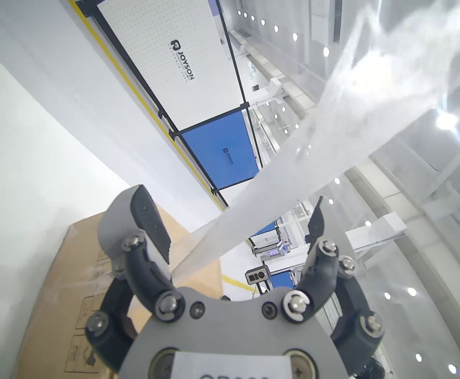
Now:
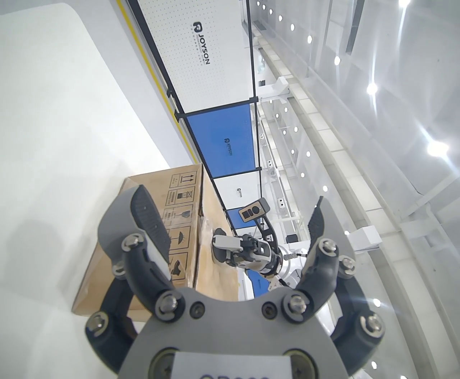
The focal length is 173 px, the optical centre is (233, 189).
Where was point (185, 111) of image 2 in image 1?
[179, 129]
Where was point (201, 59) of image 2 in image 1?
[185, 76]
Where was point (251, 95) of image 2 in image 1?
[241, 102]
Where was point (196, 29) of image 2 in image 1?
[174, 47]
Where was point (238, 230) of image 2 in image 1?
[253, 238]
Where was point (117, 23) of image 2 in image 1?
[97, 57]
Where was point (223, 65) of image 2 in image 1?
[208, 78]
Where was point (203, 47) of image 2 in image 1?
[185, 64]
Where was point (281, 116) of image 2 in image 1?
[280, 116]
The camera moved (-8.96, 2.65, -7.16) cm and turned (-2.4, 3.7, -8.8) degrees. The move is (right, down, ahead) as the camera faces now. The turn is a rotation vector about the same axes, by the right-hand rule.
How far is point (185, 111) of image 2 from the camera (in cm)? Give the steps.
Same point in image 1: (179, 129)
Lens distortion: small
With the camera's turn undone = (179, 129) rotated by (2.4, -3.7, 8.8) degrees = (176, 111)
Parallax in x = 176 - 185 = -9 px, too small to triangulate
Estimated depth ≈ 240.9 cm
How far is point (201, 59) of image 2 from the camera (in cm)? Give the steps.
Same point in image 1: (185, 76)
Lens distortion: too large to triangulate
Estimated depth ≈ 189.2 cm
